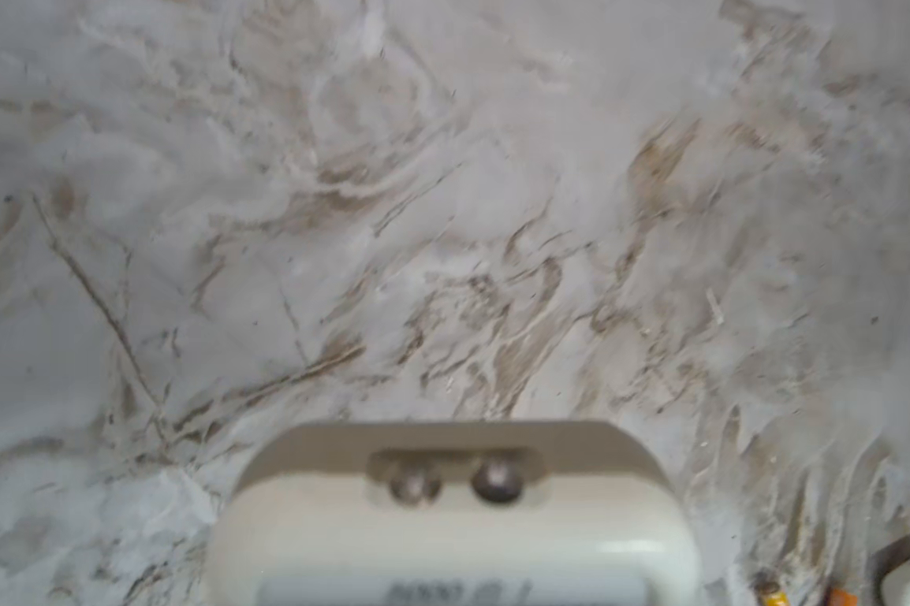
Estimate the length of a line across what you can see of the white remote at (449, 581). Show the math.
Physical span ≈ 4.8 cm
Opposite edges: (209, 581), (699, 581)
Span in the image = 699 - 209 = 490 px
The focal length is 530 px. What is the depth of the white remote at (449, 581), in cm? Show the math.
Distance = focal length × physical span / span in the image = 530 × 4.8 / 490 = 5.2 cm
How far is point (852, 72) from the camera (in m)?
0.320
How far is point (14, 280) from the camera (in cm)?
20.2
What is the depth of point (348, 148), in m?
0.240
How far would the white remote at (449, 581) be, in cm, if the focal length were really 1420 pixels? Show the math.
Distance = focal length × physical span / span in the image = 1420 × 4.8 / 490 = 13.9 cm
